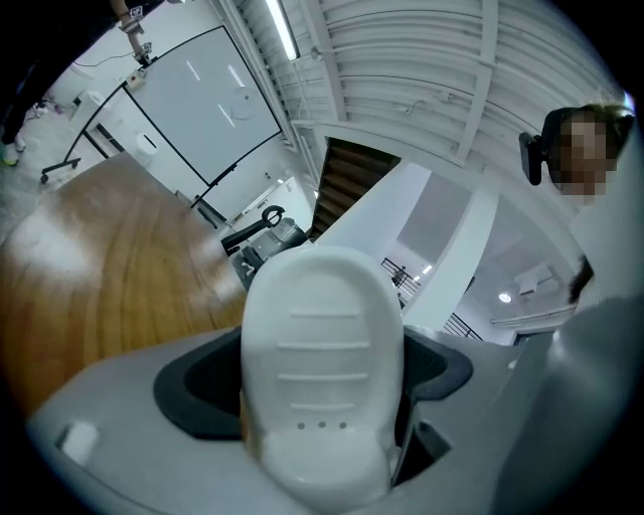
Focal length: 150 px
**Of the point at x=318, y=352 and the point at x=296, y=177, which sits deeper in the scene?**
Of the two, the point at x=318, y=352 and the point at x=296, y=177, the farther is the point at x=296, y=177.

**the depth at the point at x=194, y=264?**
The picture puts the point at x=194, y=264 at a depth of 0.37 metres.

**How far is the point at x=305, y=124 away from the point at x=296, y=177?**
The point at x=296, y=177 lies at a distance from the point at x=305, y=124 of about 1.70 metres.

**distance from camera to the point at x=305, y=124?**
The camera sees the point at x=305, y=124 at a depth of 2.16 metres.

